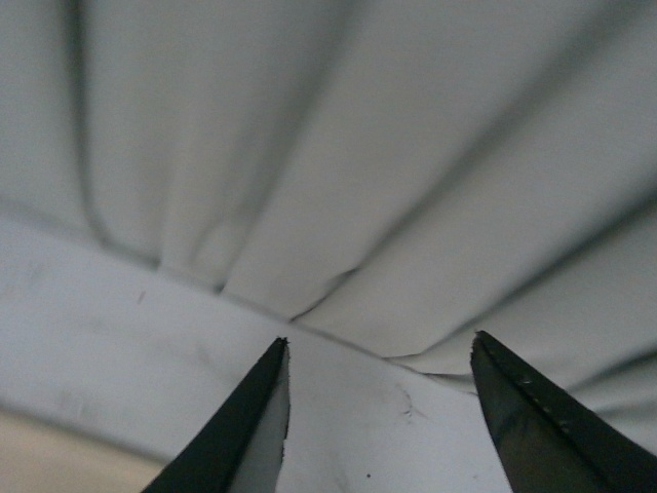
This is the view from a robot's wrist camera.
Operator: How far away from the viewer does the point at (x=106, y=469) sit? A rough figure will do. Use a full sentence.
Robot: The distance from the camera to the point at (x=106, y=469) is 26 centimetres.
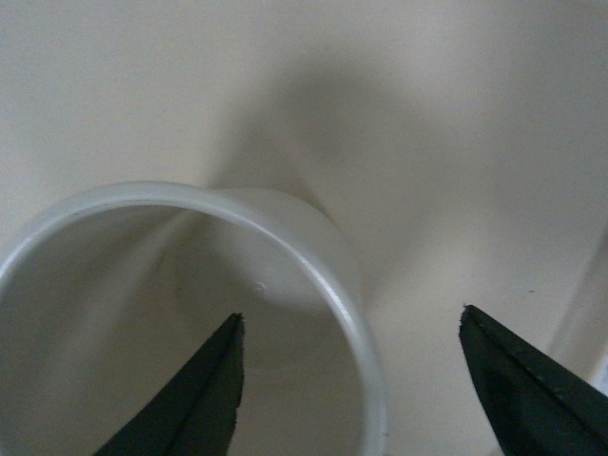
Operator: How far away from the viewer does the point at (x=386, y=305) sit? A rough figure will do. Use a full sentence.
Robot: The distance from the camera to the point at (x=386, y=305) is 16 centimetres.
